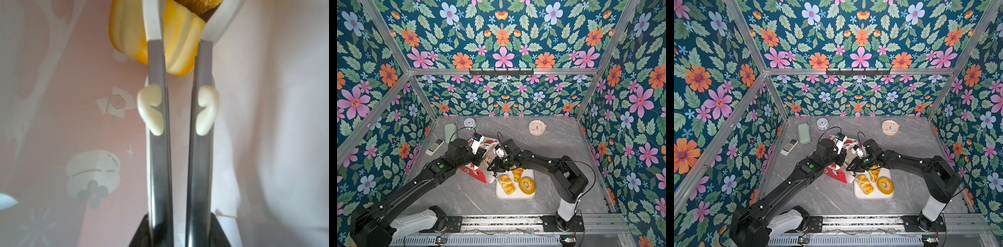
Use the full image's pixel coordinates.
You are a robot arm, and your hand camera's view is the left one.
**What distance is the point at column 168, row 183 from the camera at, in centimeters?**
I'd estimate 7.8 cm.

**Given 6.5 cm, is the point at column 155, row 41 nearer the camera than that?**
no

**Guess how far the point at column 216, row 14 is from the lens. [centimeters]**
8.2 cm from the camera.

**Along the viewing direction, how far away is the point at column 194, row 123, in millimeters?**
78 mm from the camera.

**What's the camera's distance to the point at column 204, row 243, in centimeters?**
7.4 cm.

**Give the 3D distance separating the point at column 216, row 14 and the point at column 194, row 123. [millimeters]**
Looks like 49 mm.

